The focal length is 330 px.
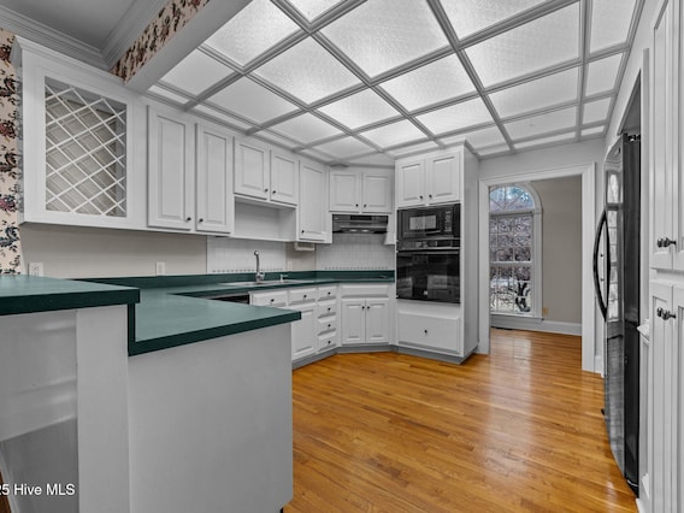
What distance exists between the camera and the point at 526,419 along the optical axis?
2.28 m

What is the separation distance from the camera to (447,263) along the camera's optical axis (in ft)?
11.8

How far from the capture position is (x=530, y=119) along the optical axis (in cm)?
293

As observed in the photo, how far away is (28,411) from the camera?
4.16 ft

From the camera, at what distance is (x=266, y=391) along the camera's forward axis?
1287 millimetres

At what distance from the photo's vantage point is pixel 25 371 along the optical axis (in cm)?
127

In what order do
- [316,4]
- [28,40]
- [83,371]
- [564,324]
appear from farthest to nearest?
1. [564,324]
2. [28,40]
3. [316,4]
4. [83,371]

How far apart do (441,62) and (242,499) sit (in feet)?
8.25

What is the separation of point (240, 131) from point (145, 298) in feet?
6.40

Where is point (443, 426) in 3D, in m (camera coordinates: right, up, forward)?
(0.69, -1.14, 2.19)

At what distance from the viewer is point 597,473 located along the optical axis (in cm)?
169

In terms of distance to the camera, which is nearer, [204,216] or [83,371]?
[83,371]

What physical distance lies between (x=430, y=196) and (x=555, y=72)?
171 cm

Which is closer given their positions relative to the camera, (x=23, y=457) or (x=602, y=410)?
(x=23, y=457)

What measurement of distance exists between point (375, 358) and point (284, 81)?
2.96 metres

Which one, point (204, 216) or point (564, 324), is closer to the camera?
point (204, 216)

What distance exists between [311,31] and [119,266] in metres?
2.22

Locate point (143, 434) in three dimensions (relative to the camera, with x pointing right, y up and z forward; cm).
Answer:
(-56, -51, 95)

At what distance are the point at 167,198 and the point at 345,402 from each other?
7.03 feet

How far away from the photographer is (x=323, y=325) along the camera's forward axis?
3.78m

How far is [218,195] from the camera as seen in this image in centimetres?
301

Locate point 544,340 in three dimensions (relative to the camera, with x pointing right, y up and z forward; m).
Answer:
(2.94, -1.21, 4.68)

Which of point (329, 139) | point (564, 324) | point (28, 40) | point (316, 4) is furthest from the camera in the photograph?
point (564, 324)
